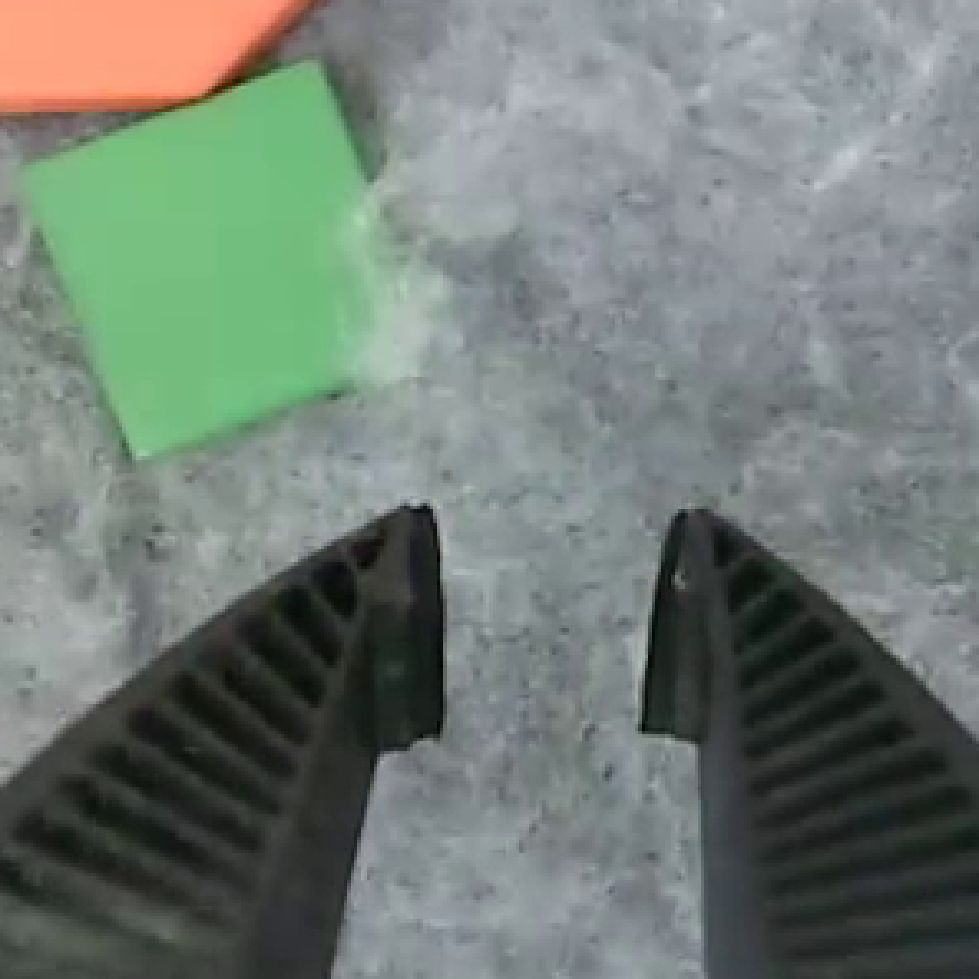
> how wide is the green square, more than 0.076 m?
(1) Yes
(2) No
2
